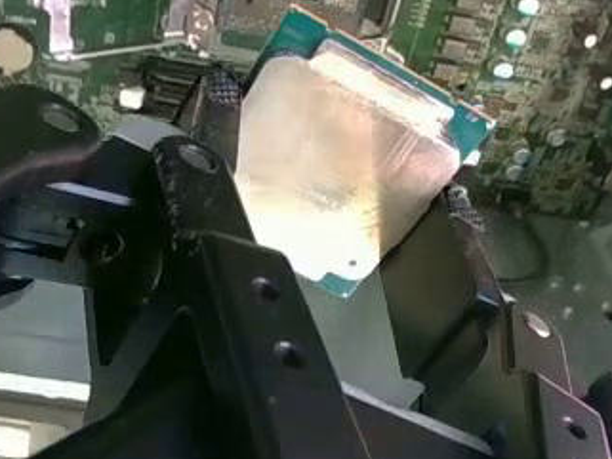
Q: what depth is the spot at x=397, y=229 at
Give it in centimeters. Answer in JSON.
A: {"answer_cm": 15.2}
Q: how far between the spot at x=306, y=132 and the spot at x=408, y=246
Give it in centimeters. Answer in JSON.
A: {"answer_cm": 3.2}
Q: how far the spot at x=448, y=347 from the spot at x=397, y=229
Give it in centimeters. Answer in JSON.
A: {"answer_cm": 3.2}
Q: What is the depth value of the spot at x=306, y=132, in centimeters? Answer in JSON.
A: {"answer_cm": 13.9}
